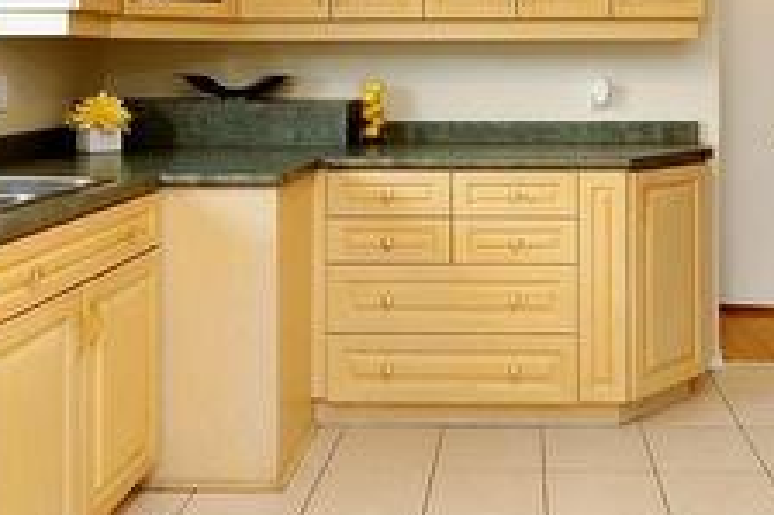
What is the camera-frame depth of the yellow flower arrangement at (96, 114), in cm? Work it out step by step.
Edge pixels: (68, 113), (133, 118)
Physical size across the line of sight ≈ 22.1 cm
Size in pixels = √((133 − 68)² + (118 − 113)²) = 65 px
Focal length ≈ 1100 px
Depth = focal length × physical size ÷ size in pixels = 1100 × 22.1 ÷ 65 = 374.0 cm
